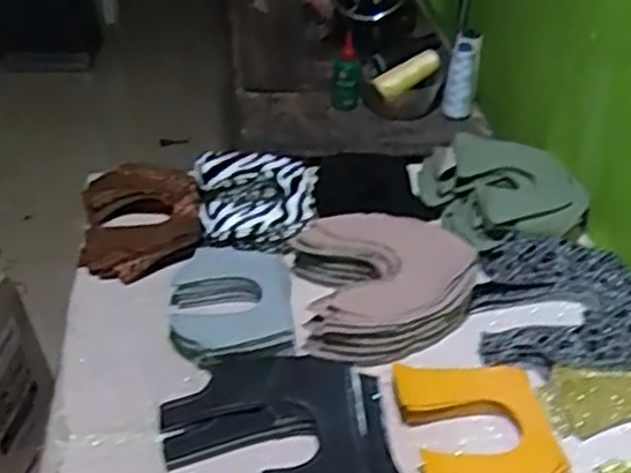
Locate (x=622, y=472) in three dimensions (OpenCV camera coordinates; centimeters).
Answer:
(26.0, 20.0, 65.7)

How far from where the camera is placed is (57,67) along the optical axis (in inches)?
104.16

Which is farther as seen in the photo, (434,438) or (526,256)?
(526,256)

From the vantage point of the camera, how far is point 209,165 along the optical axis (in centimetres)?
94.1

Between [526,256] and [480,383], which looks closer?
[480,383]

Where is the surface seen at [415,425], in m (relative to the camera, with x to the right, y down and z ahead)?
(0.090, 0.170, 0.701)

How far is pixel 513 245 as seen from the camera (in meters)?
0.85

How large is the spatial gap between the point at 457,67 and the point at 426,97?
63 millimetres

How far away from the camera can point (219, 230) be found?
2.822 feet

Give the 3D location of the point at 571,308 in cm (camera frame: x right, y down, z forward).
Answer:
(27.0, 7.6, 81.8)

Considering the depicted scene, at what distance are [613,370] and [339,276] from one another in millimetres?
289

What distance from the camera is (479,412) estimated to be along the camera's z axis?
705mm

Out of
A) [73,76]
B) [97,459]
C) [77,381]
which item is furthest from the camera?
[73,76]

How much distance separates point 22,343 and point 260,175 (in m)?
0.76

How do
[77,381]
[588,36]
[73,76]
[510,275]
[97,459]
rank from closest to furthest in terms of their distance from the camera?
[97,459] → [77,381] → [510,275] → [588,36] → [73,76]

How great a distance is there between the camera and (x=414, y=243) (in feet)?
2.72

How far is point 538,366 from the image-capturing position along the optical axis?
750 millimetres

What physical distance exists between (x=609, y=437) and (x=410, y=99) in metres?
0.61

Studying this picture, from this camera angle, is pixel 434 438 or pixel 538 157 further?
pixel 538 157

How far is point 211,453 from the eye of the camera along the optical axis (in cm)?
66.7

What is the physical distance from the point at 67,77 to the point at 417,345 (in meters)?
2.10

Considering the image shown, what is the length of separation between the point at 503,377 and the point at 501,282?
0.452ft

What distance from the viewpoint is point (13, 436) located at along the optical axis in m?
1.41
